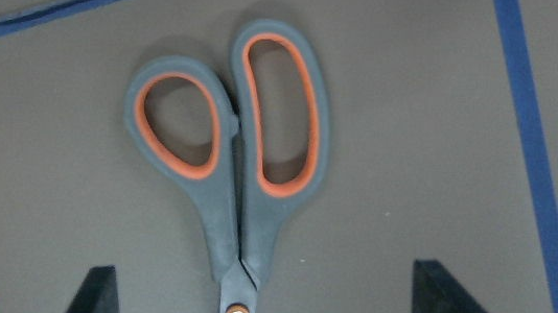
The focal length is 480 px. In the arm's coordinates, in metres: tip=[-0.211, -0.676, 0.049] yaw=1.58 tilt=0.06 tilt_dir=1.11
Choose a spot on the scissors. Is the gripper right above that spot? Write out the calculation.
Scissors: pixel (240, 250)
Spot straight below the gripper: (252, 235)
Gap right in the picture ≈ -0.004 m
Gap up in the picture ≈ -0.008 m
Picture right, in the arm's axes = (cos(yaw), sin(yaw)) = (cos(1.58), sin(1.58)) = (-0.009, 1.000)
Picture up, in the arm's axes = (-sin(yaw), cos(yaw)) = (-1.000, -0.009)
Move = gap right × picture right + gap up × picture up = -0.004 × (-0.009, 1.000) + (-0.008) × (-1.000, -0.009) = (0.008, -0.004) m
Goal = tip + move = (-0.211, -0.676) + (0.008, -0.004) = (-0.203, -0.680) m
Distance to move = √(0.008² + (-0.004)²) = 0.009 m
Lined up (within 0.02 m)? 0.009 < 0.02, so yes
